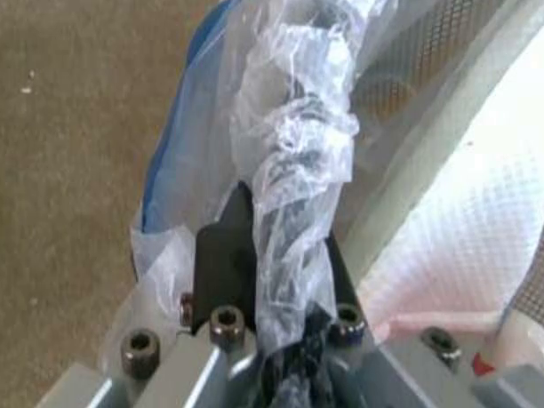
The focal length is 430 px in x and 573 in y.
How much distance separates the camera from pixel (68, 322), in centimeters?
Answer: 44.0 cm
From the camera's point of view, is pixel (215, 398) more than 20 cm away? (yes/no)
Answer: no
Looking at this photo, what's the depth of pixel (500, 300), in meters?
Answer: 0.197 m
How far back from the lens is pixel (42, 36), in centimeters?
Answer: 56.7 cm
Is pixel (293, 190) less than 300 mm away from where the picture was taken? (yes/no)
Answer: yes
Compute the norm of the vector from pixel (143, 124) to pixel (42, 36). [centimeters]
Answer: 16.8 cm
